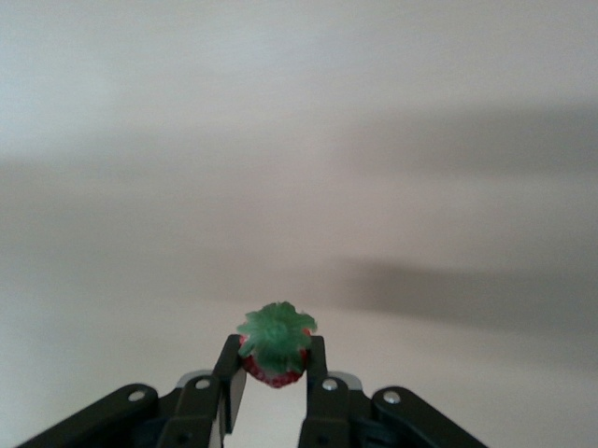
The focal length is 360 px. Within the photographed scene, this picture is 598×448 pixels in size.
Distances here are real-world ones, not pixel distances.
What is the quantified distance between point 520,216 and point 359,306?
4.20 inches

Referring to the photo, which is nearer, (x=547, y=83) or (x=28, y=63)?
(x=547, y=83)

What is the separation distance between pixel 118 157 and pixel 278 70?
0.130 m

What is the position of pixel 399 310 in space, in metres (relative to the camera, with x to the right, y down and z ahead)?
(0.061, 0.053, 0.226)

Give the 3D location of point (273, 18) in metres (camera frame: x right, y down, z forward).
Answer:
(-0.015, -0.107, 0.186)

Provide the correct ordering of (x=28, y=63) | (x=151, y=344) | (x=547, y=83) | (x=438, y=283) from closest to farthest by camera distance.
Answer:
(x=547, y=83), (x=438, y=283), (x=28, y=63), (x=151, y=344)

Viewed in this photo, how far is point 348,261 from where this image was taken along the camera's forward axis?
22.4 centimetres

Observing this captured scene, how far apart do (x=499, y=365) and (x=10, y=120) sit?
37.4 cm

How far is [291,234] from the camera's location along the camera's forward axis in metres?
0.228

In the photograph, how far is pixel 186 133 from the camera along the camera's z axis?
0.224 meters

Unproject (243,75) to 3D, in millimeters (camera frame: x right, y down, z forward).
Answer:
(-32, -84, 201)

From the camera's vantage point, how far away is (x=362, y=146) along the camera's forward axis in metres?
0.196

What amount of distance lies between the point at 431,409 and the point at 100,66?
0.255 metres

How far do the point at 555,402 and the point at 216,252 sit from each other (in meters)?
0.234

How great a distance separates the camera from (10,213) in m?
0.298

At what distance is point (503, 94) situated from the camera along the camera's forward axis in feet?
0.553

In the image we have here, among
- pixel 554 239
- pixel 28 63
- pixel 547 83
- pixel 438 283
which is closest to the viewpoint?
pixel 547 83

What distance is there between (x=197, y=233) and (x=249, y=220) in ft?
0.140

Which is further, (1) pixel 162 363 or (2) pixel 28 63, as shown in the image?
(1) pixel 162 363

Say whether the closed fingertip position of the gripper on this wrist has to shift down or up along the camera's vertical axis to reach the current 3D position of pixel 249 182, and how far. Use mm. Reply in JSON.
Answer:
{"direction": "up", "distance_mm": 86}

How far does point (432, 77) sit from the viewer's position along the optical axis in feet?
0.572

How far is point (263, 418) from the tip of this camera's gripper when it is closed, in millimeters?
170

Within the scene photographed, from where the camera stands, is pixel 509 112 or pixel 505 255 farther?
pixel 505 255

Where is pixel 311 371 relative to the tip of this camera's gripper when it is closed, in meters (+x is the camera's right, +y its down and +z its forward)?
(0.014, -0.008, -0.036)

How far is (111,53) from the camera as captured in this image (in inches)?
8.63

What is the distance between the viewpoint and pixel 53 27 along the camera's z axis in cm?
22.4

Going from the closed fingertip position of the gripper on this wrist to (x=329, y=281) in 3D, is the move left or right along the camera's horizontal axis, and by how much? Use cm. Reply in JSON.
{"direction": "right", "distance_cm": 2.9}
